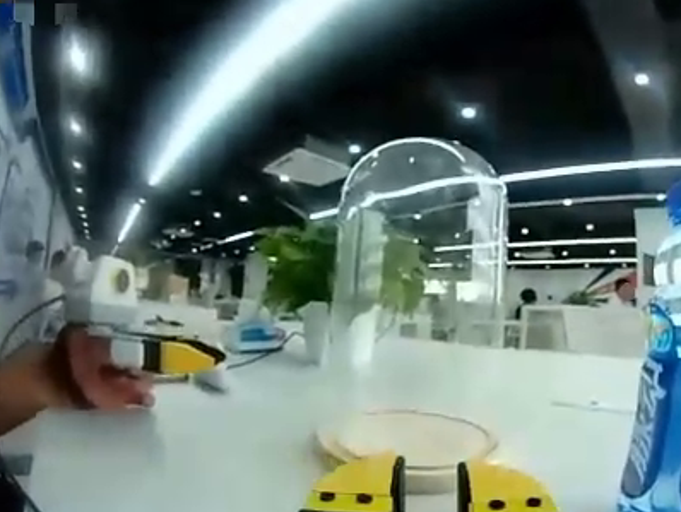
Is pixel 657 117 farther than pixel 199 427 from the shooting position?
Yes

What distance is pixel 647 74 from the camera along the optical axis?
1.855 m

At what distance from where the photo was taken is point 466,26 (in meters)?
2.122

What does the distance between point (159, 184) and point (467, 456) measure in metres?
5.684

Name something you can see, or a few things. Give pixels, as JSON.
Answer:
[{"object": "glass cover", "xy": [406, 300]}]

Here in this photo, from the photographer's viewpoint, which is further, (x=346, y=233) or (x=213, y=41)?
(x=213, y=41)

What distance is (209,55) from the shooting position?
2.630m

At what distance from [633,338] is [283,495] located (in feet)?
4.991

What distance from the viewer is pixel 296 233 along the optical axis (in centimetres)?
63.9

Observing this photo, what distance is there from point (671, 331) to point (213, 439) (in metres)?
0.357

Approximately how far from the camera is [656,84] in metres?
1.899

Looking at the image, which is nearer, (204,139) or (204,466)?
(204,466)

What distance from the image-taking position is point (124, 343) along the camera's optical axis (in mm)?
275

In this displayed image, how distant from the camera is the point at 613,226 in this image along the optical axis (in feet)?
13.875

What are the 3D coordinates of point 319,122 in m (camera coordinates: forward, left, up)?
(3.585, 0.273, 1.369)

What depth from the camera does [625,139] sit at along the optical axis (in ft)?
8.788

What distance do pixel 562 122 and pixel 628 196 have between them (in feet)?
6.592

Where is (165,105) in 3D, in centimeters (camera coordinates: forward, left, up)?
(326.6, 192.7, 155.9)
